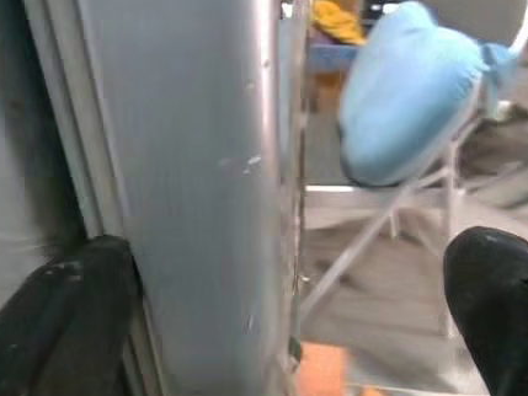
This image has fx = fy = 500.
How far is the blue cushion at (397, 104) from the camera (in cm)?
86.3
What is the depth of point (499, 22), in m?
0.83
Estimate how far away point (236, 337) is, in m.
0.11
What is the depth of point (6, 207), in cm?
8.7
